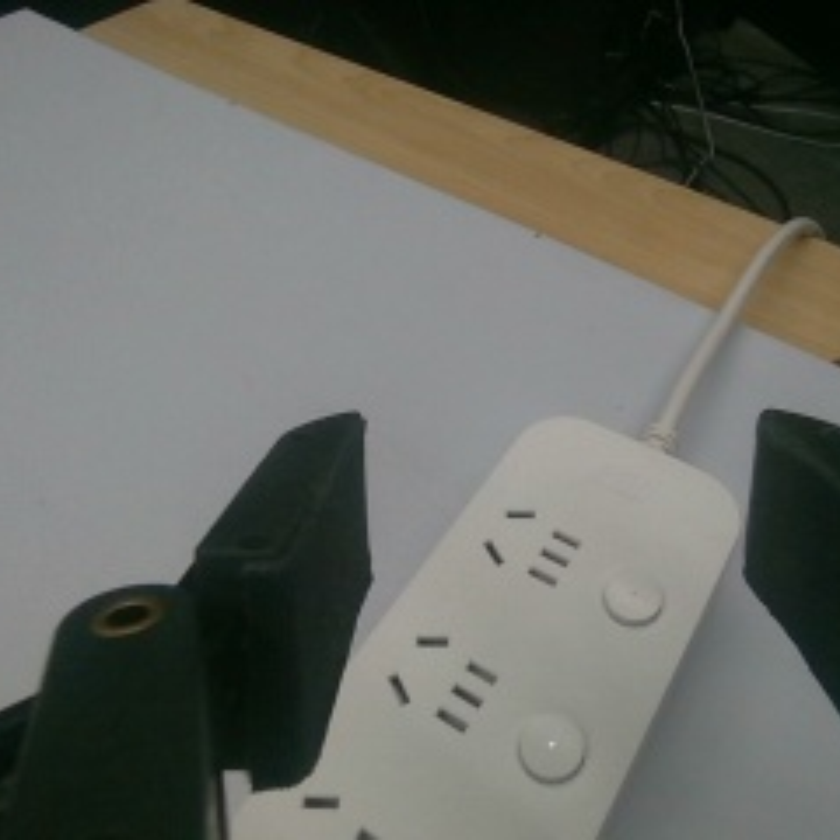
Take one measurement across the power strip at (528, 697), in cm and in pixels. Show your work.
Real span: about 6.5 cm
Edges: (399, 602), (624, 768)
Apparent span = sqrt((624 - 399)^2 + (768 - 602)^2) = 280 px
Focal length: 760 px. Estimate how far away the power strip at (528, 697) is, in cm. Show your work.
Depth = focal length * real span / apparent span = 760 * 6.5 / 280 = 17.6 cm
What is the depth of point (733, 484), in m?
0.248
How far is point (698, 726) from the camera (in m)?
0.201
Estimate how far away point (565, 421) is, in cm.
22.6
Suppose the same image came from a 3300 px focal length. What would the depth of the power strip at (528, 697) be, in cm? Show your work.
Depth = focal length * real span / apparent span = 3300 * 6.5 / 280 = 76.6 cm
